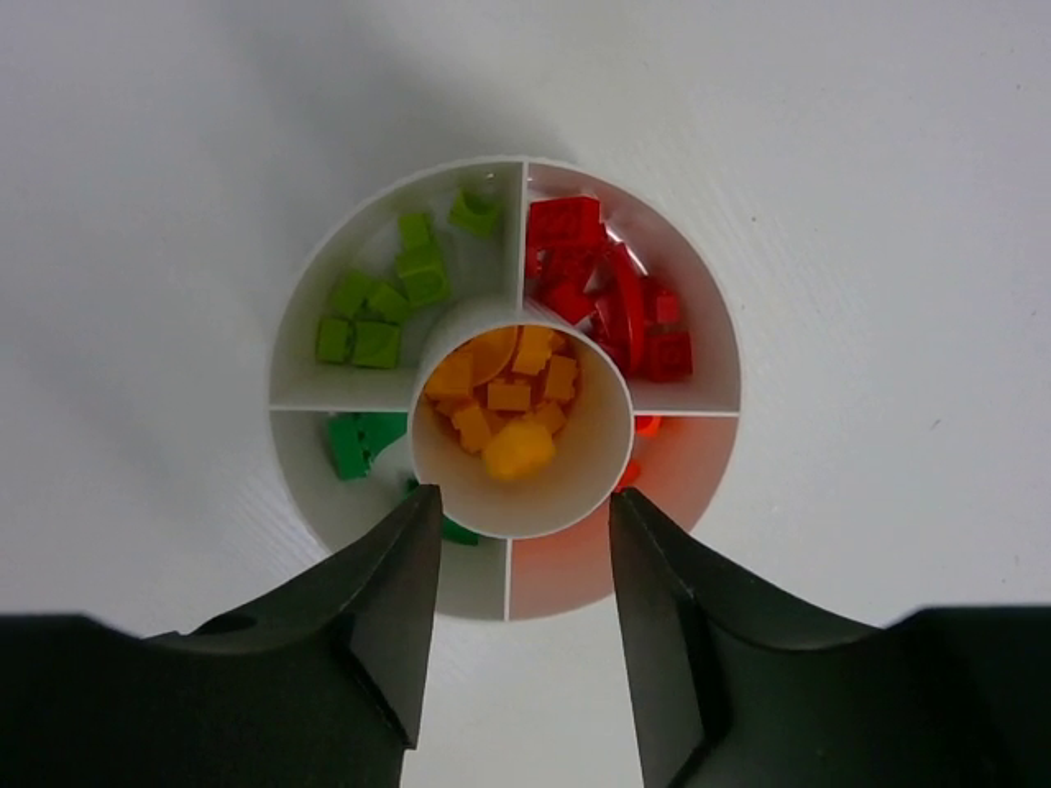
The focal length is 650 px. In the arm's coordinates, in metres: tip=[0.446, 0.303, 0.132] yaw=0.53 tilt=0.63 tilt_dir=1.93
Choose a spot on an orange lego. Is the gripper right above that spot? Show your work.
Orange lego: pixel (523, 447)
Spot straight below the gripper: (496, 402)
Gap right in the picture ≈ 0.007 m
Gap up in the picture ≈ -0.009 m
Picture right, in the arm's axes = (cos(yaw), sin(yaw)) = (cos(0.53), sin(0.53)) = (0.863, 0.506)
Picture up, in the arm's axes = (-sin(yaw), cos(yaw)) = (-0.506, 0.863)
Move = gap right · picture right + gap up · picture up = 0.007 · (0.863, 0.506) + (-0.009) · (-0.506, 0.863) = (0.011, -0.004) m
New position = tip + move = (0.446, 0.303) + (0.011, -0.004) = (0.457, 0.299) m
Length of the move = √(0.011² + (-0.004)²) = 0.012 m
Lined up (within 0.02 m)? 0.012 < 0.02, so yes
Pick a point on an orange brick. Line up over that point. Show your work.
Orange brick: pixel (504, 394)
Spot straight below the gripper: (496, 402)
Gap right in the picture ≈ 0.003 m
Gap up in the picture ≈ 0.003 m
Picture right, in the arm's axes = (cos(yaw), sin(yaw)) = (cos(0.53), sin(0.53)) = (0.863, 0.506)
Picture up, in the arm's axes = (-sin(yaw), cos(yaw)) = (-0.506, 0.863)
Move = gap right · picture right + gap up · picture up = 0.003 · (0.863, 0.506) + 0.003 · (-0.506, 0.863) = (0.001, 0.004) m
New position = tip + move = (0.446, 0.303) + (0.001, 0.004) = (0.447, 0.307) m
Length of the move = √(0.001² + 0.004²) = 0.004 m
Lined up before the move (within 0.02 m)? 0.004 < 0.02, so yes
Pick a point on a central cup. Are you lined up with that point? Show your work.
Central cup: pixel (537, 504)
Spot straight below the gripper: (496, 402)
Gap right in the picture ≈ 0.008 m
Gap up in the picture ≈ -0.020 m
Picture right, in the arm's axes = (cos(yaw), sin(yaw)) = (cos(0.53), sin(0.53)) = (0.863, 0.506)
Picture up, in the arm's axes = (-sin(yaw), cos(yaw)) = (-0.506, 0.863)
Move = gap right · picture right + gap up · picture up = 0.008 · (0.863, 0.506) + (-0.020) · (-0.506, 0.863) = (0.017, -0.013) m
New position = tip + move = (0.446, 0.303) + (0.017, -0.013) = (0.463, 0.290) m
Length of the move = √(0.017² + (-0.013)²) = 0.021 m
Lined up (within 0.02 m)? 0.021 ≥ 0.02, so no
